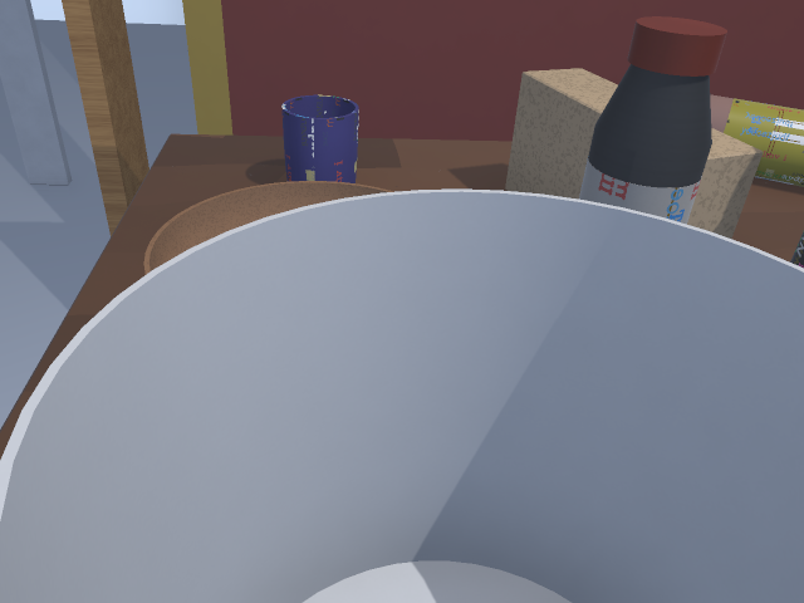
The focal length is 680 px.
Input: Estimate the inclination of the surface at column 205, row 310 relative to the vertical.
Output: 0°.
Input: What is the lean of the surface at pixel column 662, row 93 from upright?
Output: 18°.
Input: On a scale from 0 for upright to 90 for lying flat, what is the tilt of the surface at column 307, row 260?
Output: 0°.
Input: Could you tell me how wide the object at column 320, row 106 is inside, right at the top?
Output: 3.9 centimeters.
